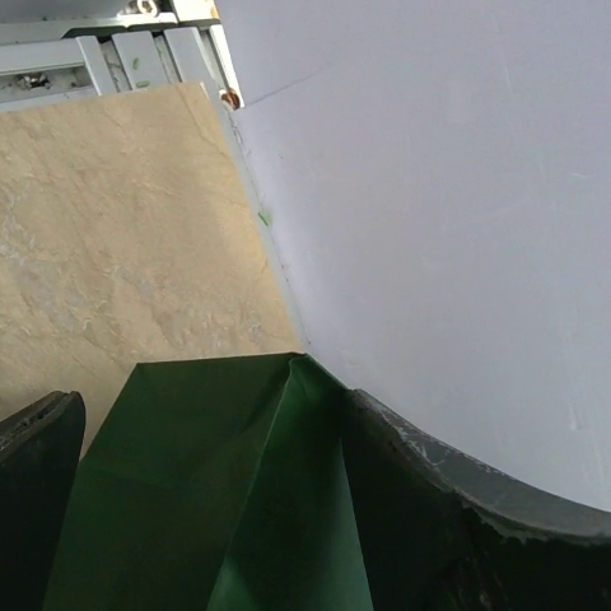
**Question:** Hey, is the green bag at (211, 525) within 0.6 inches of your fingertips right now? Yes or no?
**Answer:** no

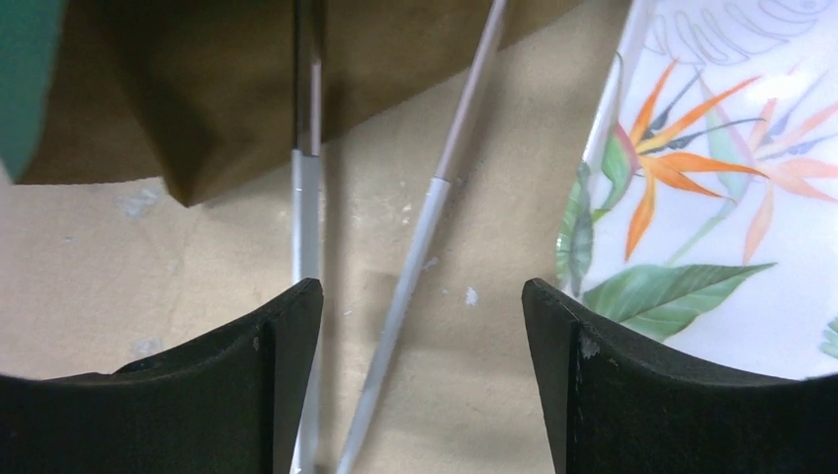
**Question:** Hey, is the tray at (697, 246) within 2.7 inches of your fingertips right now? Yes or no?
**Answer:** no

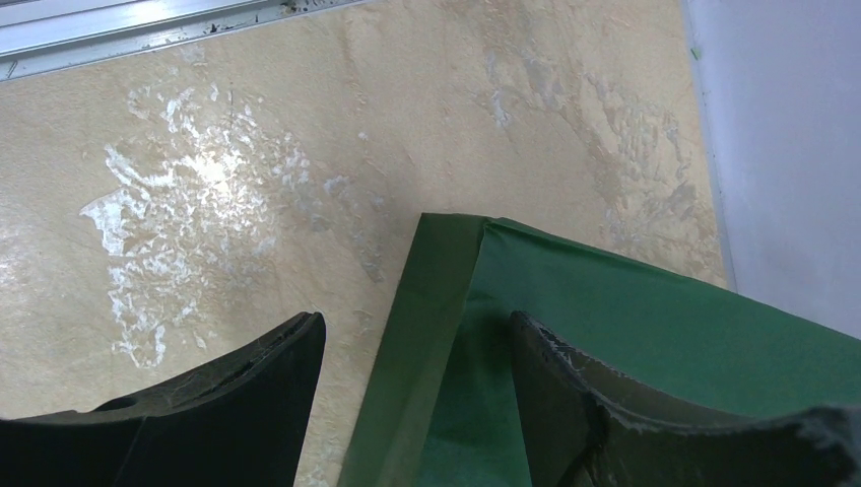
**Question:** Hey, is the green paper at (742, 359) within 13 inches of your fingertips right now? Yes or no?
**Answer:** yes

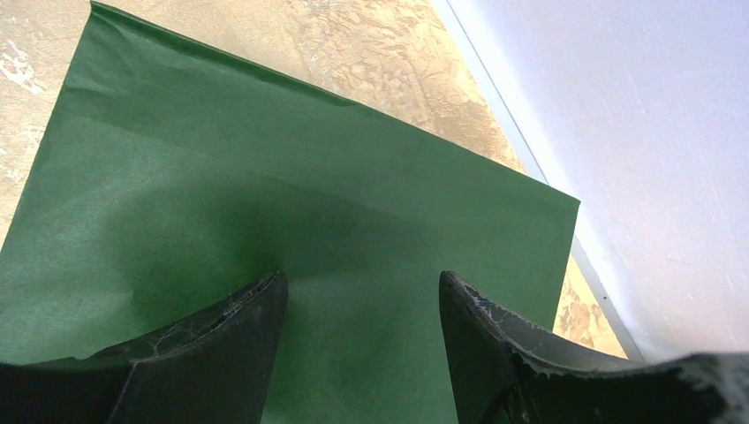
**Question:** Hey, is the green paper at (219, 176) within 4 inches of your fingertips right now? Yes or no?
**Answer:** yes

